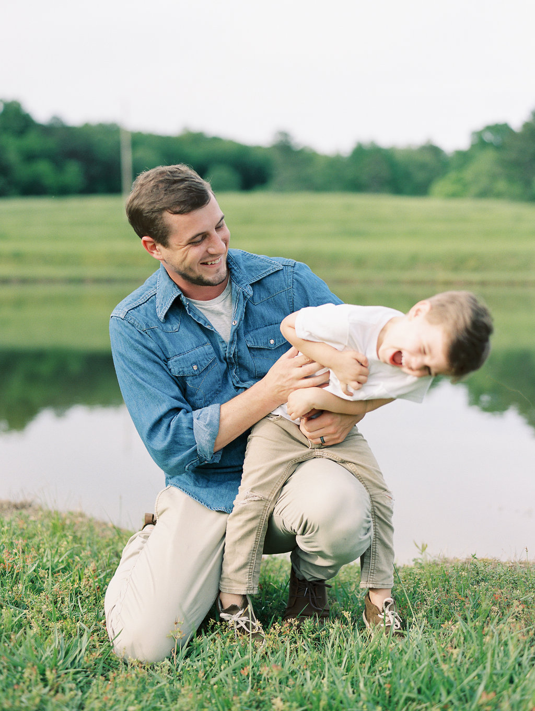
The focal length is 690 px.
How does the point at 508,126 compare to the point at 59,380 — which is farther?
the point at 508,126

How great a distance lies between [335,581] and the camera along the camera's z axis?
2969 mm

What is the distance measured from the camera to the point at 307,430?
7.97ft

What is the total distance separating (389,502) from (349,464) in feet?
0.63

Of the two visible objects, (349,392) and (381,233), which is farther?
(381,233)

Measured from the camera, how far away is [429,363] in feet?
6.71

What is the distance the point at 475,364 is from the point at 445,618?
3.10 feet

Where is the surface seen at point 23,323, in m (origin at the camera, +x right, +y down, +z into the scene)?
(-4.75, -0.62, 13.41)

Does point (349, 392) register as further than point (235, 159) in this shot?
No

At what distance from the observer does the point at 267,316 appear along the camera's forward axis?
9.03ft

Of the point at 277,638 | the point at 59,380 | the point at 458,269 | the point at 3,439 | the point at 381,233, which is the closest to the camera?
the point at 277,638

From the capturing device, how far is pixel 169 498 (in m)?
2.65

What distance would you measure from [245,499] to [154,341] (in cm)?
69

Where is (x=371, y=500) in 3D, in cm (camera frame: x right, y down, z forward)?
(37, 51, 245)

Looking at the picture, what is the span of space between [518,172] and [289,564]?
35144 mm

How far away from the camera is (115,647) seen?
224 cm

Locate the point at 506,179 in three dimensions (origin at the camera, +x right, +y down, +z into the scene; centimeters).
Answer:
(1224, -900, 3525)

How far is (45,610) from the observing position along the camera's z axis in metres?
2.36

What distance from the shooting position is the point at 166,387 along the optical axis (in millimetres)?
2561

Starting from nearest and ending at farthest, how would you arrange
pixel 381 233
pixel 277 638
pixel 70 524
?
pixel 277 638
pixel 70 524
pixel 381 233

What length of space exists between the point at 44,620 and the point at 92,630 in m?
0.17

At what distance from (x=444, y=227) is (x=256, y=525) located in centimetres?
2646

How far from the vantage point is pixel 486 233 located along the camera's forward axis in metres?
26.2
